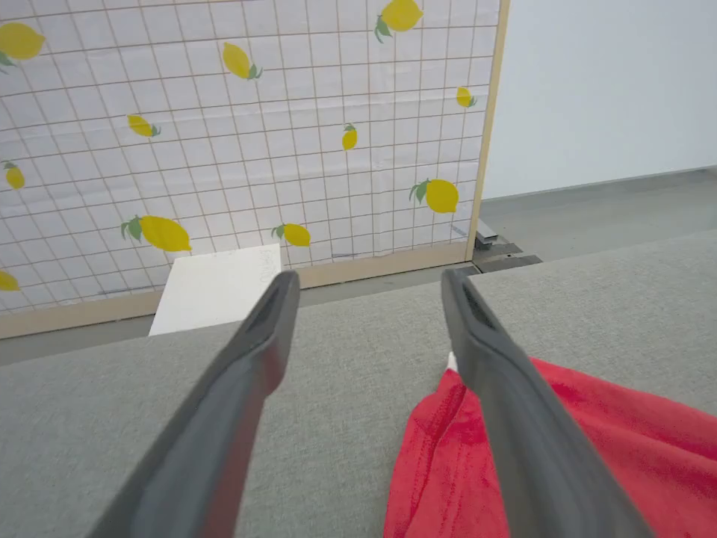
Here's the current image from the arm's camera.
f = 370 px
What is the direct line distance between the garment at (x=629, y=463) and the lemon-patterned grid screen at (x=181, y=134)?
677 mm.
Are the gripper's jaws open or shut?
The gripper's jaws are open.
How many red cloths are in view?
Just one
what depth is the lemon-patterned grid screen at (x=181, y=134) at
596 mm.
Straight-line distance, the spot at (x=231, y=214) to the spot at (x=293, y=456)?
576 mm.
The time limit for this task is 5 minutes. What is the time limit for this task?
5 minutes
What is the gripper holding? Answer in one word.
Nothing
